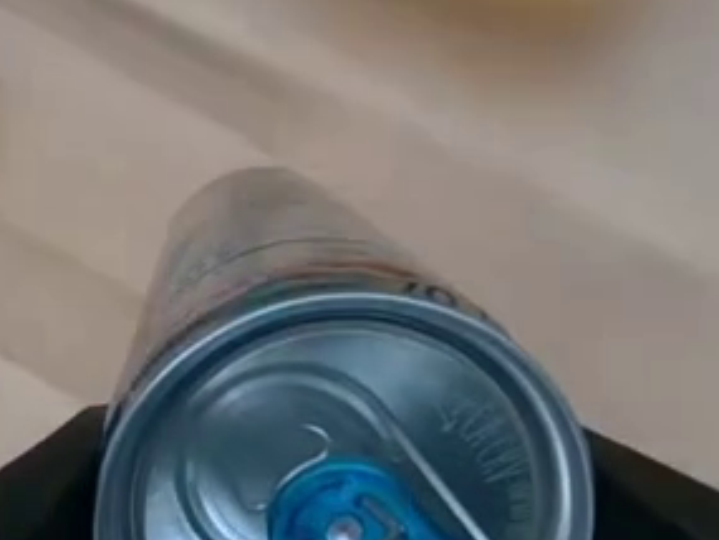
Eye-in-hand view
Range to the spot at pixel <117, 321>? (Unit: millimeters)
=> From the viewpoint of this photo, the spot at pixel <117, 321> is 289 millimeters away.
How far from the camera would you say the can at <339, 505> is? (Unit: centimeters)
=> The depth of the can at <339, 505> is 8.3 centimeters.
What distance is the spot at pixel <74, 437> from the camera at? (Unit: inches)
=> From the viewpoint of this photo, the spot at pixel <74, 437> is 3.5 inches away.
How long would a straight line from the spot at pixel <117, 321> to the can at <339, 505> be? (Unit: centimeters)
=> From the spot at pixel <117, 321> to the can at <339, 505> it is 22.3 centimeters.
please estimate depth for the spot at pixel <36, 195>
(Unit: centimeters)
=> The estimated depth of the spot at pixel <36, 195> from the camera is 29.2 centimeters.
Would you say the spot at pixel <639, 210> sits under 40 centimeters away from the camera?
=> yes
